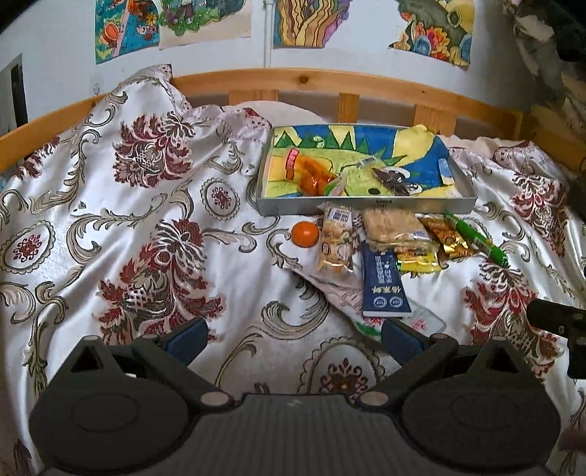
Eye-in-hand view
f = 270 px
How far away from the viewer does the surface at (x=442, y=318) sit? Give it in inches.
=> 8.7 in
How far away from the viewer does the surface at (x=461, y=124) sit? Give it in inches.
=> 21.4 in
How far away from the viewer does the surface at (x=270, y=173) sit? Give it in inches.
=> 18.5 in
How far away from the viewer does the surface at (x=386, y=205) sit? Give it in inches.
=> 14.7 in
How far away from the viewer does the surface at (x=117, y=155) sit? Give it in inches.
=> 13.9 in
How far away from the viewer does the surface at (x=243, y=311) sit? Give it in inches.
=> 9.5 in
